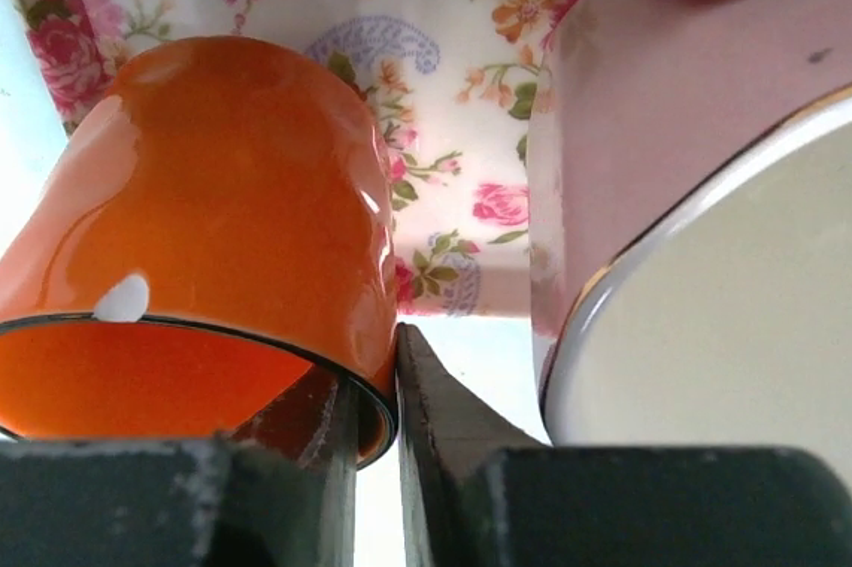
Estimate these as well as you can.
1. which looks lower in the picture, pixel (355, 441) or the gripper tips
Pixel (355, 441)
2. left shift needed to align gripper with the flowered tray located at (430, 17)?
No
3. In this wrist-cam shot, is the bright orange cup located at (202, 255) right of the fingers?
No
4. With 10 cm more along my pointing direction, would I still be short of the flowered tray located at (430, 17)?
No
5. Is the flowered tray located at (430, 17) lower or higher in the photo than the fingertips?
Higher
